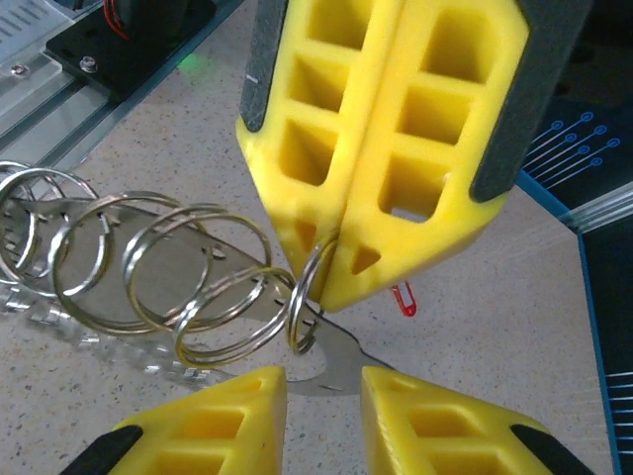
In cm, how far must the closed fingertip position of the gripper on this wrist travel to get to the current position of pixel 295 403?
24.1

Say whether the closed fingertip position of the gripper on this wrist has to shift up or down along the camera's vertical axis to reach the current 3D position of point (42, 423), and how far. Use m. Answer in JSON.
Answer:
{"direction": "down", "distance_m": 0.073}

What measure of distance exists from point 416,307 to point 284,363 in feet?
0.58

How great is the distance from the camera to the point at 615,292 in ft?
2.18

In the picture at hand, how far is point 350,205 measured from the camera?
7.0 centimetres

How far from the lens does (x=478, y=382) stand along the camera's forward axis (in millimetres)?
433

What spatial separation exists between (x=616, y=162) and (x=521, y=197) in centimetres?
18.8

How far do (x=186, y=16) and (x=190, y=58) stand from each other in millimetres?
52

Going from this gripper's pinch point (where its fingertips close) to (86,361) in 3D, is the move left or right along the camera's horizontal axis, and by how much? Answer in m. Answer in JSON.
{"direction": "left", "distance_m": 0.153}

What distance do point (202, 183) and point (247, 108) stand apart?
0.966 ft

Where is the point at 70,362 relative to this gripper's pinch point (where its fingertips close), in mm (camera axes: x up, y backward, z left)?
(-43, -153, 160)

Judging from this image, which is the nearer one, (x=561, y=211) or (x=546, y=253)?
(x=546, y=253)

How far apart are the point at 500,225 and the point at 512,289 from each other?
4.35 inches

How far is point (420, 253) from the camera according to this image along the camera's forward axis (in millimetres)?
68

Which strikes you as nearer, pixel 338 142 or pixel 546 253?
pixel 338 142

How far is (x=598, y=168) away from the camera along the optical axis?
2.313 ft

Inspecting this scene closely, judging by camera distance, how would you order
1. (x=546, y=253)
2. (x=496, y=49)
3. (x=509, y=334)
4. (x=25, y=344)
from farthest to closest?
(x=546, y=253), (x=509, y=334), (x=25, y=344), (x=496, y=49)

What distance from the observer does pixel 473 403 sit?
7.1cm

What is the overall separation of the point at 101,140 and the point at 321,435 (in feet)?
1.00

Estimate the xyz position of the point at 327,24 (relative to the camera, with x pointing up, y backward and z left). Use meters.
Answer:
(0.039, -0.069, -0.002)

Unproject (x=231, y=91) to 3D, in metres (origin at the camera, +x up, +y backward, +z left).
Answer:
(0.163, -0.419, 0.093)

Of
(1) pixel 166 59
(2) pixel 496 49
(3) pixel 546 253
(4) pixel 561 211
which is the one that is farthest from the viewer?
(4) pixel 561 211

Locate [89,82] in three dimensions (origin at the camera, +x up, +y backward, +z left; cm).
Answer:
(13.7, -33.2, 19.8)

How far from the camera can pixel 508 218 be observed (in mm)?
625

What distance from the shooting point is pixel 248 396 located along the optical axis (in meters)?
0.07

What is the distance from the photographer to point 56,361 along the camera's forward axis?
24.3 cm
